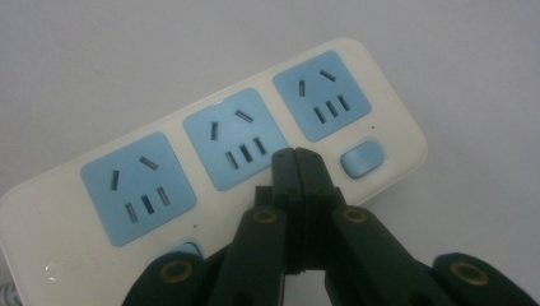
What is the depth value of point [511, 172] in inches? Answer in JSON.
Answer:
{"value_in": 6.1}
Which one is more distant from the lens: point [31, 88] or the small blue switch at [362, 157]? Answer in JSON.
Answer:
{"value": "point [31, 88]"}
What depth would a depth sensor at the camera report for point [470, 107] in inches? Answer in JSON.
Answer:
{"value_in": 6.4}
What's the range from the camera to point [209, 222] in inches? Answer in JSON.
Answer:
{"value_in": 4.1}
